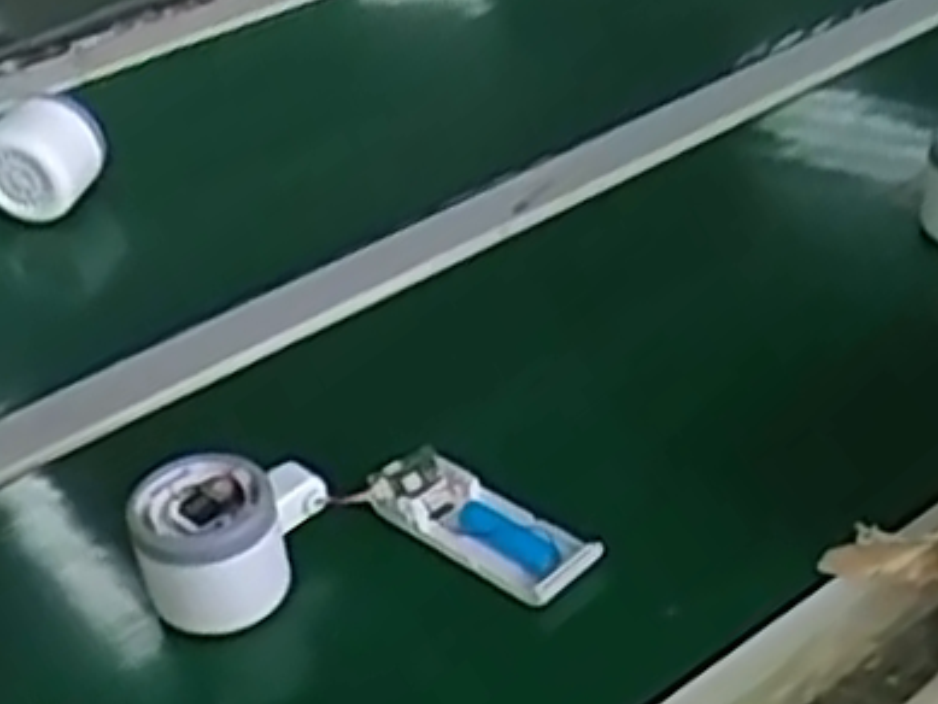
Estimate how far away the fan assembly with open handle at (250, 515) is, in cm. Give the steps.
Edges: (134, 559), (605, 547)
Real size ~ 19.8 cm
Size in pixels = sqrt((605 - 134)**2 + (559 - 547)**2) = 471 px
Focal length ~ 1500 px
Distance from the camera = focal length * real size / size in pixels = 1500 * 19.8 / 471 = 63.1 cm
